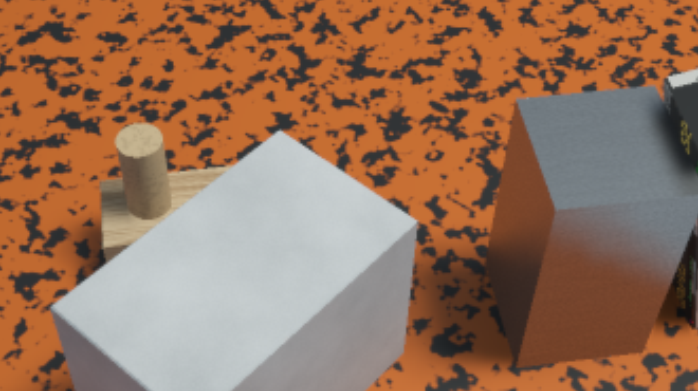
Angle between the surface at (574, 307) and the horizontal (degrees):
90
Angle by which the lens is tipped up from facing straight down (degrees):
41
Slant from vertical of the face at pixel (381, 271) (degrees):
1
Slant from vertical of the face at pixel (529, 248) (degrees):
0
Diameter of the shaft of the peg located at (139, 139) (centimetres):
2.1
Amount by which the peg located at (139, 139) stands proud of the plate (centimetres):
4.3
